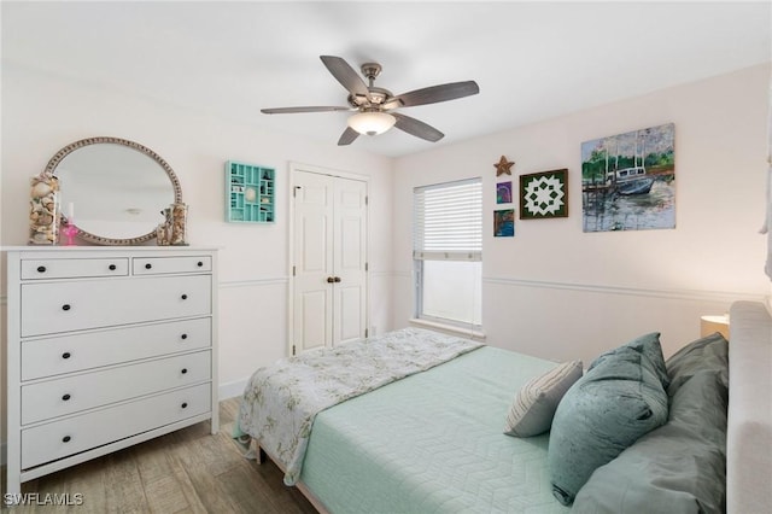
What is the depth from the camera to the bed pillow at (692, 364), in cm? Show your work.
Opposite edges: (725, 338), (670, 396)
True size parallel to the image plane ≈ 32.4 cm
Size in pixels = √((725 - 670)² + (396 - 338)²) = 80 px
Focal length ≈ 340 px
Distance = focal length × true size / size in pixels = 340 × 32.4 / 80 = 137.7 cm
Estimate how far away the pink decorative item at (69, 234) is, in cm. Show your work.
Opposite edges: (67, 219), (67, 245)
True size parallel to the image plane ≈ 17.2 cm
Size in pixels = 245 - 219 = 26 px
Distance = focal length × true size / size in pixels = 340 × 17.2 / 26 = 224.9 cm
